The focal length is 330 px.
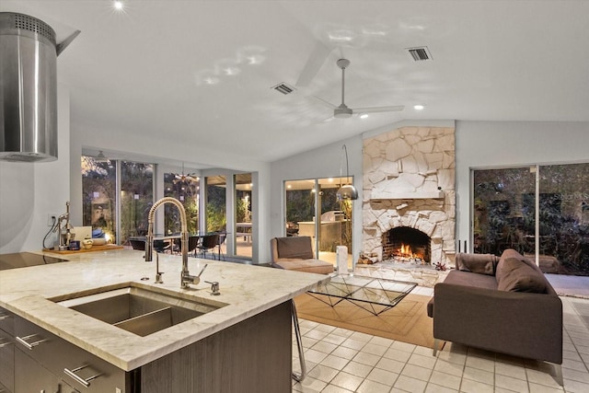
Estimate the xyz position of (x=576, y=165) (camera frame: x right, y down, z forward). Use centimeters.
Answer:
(441, -49, 512)

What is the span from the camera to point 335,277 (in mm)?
5016

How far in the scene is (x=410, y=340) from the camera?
11.3 ft

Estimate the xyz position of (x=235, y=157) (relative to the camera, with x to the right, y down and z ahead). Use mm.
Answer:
(-1270, -827, 7012)

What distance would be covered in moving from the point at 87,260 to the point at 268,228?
5599 mm

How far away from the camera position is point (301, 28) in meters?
3.00

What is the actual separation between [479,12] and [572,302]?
177 inches

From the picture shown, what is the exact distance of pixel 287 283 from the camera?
1.85m

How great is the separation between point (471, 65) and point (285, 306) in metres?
3.13

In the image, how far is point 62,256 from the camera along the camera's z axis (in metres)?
2.76

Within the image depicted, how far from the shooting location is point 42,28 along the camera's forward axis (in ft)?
7.85

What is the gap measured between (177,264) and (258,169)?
557 centimetres

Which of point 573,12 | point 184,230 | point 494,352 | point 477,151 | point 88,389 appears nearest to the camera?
point 88,389

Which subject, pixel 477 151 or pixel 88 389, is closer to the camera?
pixel 88 389

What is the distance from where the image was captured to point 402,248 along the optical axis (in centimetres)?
664

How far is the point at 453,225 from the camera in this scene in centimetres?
589

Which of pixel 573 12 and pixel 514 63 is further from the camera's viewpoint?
pixel 514 63

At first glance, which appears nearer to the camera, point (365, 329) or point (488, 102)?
point (365, 329)

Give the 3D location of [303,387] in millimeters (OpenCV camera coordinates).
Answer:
(68, 1488, 2547)

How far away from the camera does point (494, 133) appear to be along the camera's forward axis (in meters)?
5.62

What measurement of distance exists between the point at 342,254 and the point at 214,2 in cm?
403

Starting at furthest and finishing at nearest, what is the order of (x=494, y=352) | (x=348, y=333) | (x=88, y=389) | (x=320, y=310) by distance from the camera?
(x=320, y=310), (x=348, y=333), (x=494, y=352), (x=88, y=389)

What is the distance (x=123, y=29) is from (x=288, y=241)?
4.25 m
